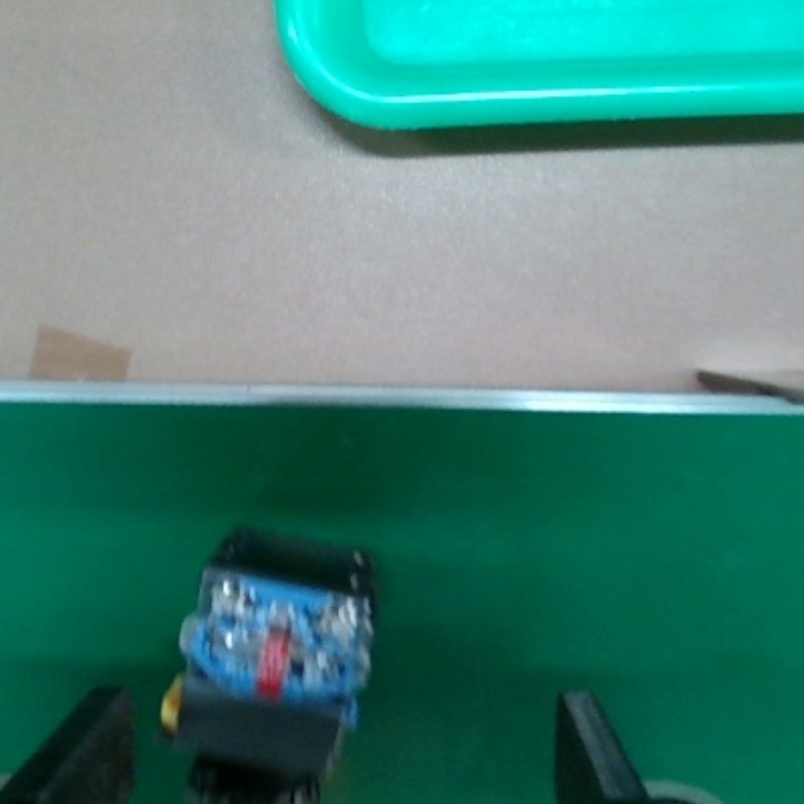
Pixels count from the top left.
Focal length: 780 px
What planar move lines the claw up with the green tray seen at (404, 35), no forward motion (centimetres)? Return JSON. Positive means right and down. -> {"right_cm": 1, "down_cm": -16}
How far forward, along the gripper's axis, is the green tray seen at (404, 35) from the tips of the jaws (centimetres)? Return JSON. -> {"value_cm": 7}
